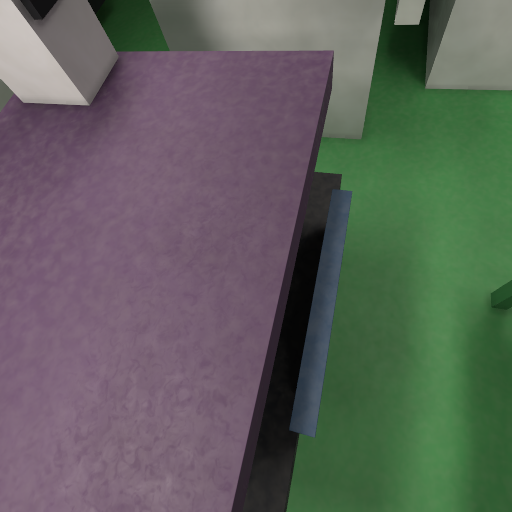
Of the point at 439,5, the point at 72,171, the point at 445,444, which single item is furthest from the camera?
the point at 439,5

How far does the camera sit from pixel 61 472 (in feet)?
2.700

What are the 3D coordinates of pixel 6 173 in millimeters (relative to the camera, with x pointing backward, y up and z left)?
(-1341, 343, 1038)

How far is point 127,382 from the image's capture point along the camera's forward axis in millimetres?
892

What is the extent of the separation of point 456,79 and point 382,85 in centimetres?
55.7

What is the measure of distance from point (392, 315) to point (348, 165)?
3.933 ft

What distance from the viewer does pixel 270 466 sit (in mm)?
1163

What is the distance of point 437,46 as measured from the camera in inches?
97.14

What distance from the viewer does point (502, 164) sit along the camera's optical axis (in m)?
2.297

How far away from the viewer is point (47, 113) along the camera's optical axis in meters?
1.467

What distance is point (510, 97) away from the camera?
2.530 meters

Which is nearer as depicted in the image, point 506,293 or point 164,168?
point 164,168

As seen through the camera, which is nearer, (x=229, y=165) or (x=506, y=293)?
(x=229, y=165)

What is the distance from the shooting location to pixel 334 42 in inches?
77.31

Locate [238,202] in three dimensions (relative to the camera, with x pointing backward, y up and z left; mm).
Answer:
(-1086, 180, 59)

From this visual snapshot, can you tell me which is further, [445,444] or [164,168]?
[445,444]

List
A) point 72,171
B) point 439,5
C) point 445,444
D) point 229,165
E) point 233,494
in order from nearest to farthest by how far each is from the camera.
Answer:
point 233,494 < point 229,165 < point 72,171 < point 445,444 < point 439,5

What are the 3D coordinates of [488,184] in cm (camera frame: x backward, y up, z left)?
(-225.0, 49.9, -162.3)

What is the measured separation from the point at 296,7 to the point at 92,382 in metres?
2.120

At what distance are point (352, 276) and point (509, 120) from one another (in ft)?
5.770

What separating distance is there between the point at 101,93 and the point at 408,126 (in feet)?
7.339

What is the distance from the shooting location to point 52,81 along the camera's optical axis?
1359mm

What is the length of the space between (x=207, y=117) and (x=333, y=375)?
1542mm
